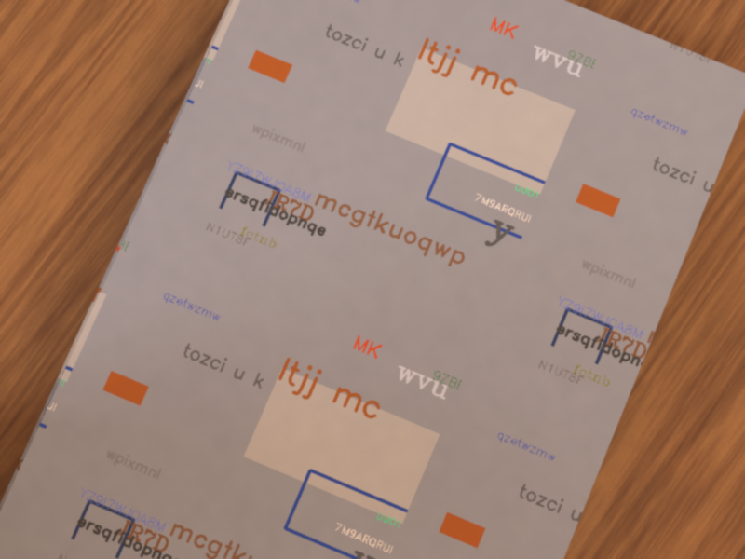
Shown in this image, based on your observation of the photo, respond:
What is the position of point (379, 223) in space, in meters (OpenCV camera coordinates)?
(0.002, -0.015, 0.584)

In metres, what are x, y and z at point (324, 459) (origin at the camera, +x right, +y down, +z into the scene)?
(-0.012, 0.046, 0.571)

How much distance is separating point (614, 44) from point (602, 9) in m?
0.026

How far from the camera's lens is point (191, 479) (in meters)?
0.570

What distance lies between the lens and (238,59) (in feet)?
1.943

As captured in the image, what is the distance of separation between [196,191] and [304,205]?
28 mm

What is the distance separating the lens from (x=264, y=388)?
0.574m

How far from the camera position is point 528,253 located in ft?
1.910

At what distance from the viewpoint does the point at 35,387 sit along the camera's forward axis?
59.5 cm

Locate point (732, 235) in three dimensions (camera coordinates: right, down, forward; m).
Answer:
(0.096, -0.012, 0.605)

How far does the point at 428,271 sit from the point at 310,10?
0.252ft

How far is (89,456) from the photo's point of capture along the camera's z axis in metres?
0.570

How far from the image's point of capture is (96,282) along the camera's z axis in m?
0.601

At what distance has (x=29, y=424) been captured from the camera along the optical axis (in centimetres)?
59.3

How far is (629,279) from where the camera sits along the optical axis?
22.88 inches

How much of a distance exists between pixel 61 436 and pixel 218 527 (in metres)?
0.046

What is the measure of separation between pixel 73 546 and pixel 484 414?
109mm

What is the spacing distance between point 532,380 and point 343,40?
103 millimetres
